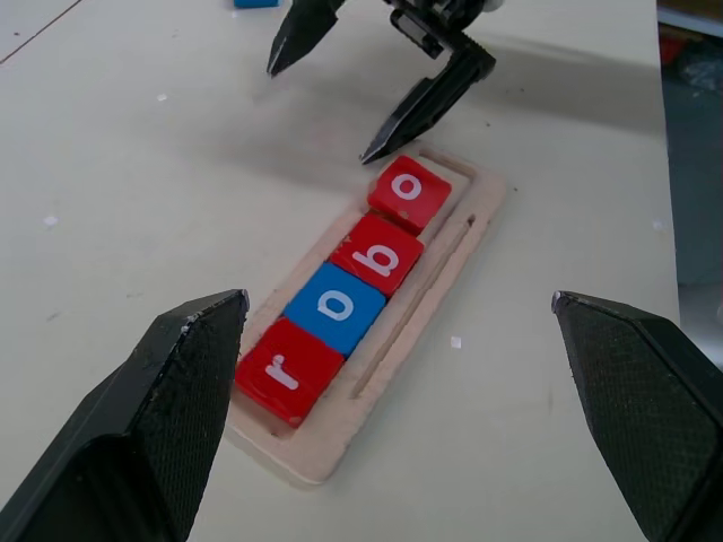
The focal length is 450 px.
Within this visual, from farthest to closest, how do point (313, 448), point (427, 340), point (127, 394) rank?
point (427, 340), point (313, 448), point (127, 394)

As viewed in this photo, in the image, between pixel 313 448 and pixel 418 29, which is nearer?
pixel 313 448

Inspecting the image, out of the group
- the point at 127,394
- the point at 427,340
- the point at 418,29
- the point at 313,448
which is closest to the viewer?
the point at 127,394

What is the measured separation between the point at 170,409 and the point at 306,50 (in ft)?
0.76

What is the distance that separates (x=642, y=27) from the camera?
32.8 centimetres

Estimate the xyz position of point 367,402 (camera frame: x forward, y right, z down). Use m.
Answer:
(0.168, 0.003, 0.049)

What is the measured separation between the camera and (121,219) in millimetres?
207

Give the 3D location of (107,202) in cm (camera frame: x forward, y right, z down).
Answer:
(21.1, -12.1, -3.4)

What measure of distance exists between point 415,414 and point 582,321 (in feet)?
0.30

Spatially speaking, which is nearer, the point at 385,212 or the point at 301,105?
the point at 385,212

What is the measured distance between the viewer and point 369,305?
0.18 meters

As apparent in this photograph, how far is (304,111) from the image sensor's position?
253 mm

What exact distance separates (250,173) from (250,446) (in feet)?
0.44

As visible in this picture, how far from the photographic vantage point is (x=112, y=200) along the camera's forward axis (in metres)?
0.21

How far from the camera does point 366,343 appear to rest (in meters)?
0.18

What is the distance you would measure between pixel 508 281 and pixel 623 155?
0.12 m

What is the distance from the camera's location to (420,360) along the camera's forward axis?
18.1cm

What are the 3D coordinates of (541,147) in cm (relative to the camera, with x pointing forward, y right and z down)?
(25.0, 10.2, -7.1)

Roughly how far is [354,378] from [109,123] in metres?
0.19

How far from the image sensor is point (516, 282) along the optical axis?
20.3 centimetres

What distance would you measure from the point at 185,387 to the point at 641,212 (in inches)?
9.53

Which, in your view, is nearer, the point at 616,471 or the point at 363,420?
the point at 616,471

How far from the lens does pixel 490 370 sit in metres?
0.18
